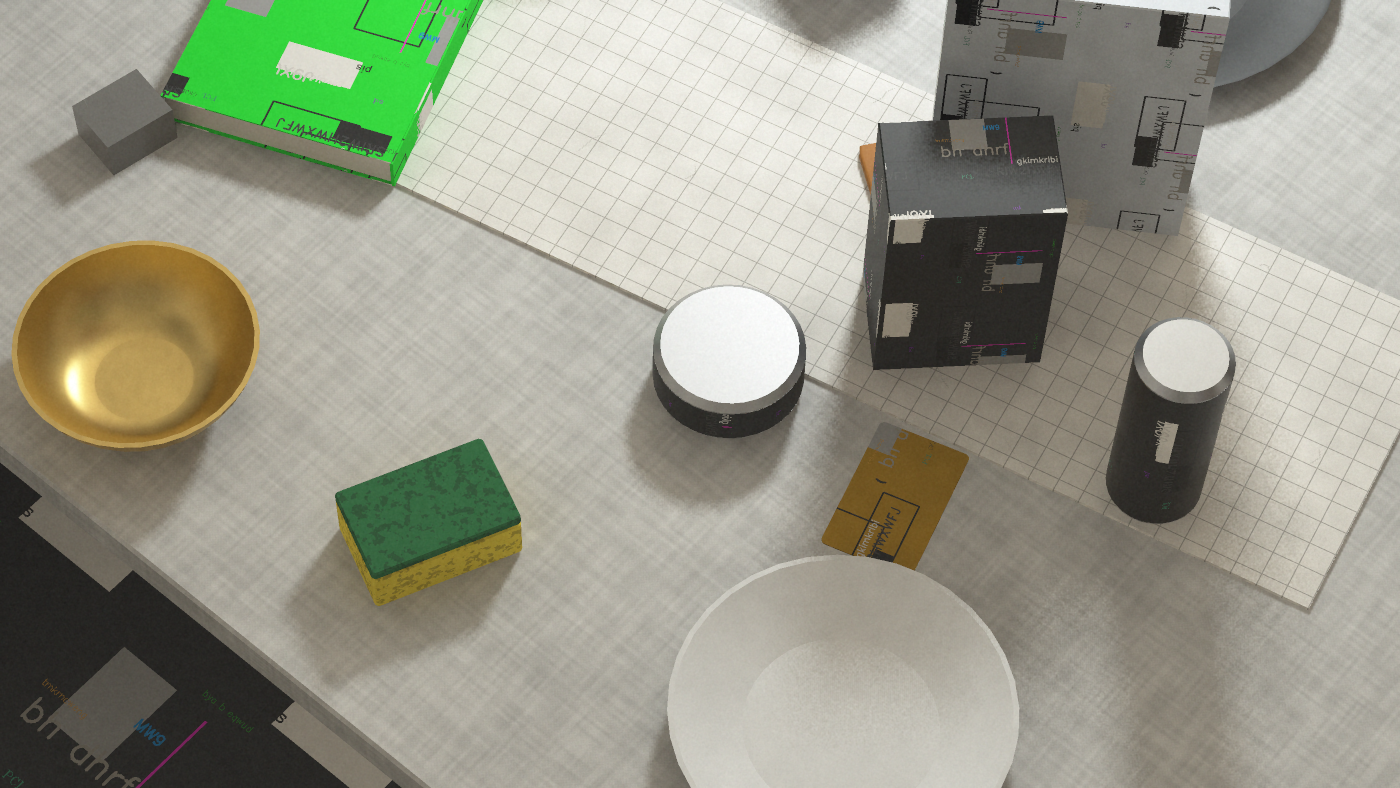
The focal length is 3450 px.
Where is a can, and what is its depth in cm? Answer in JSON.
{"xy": [729, 361], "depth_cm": 190.5}
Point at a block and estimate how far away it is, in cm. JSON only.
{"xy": [125, 121], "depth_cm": 199.6}
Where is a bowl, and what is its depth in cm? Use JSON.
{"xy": [136, 345], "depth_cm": 194.3}
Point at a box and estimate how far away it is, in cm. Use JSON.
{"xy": [963, 241], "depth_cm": 184.0}
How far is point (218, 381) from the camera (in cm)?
192.5
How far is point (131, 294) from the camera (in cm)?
194.7
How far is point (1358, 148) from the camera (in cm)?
203.6
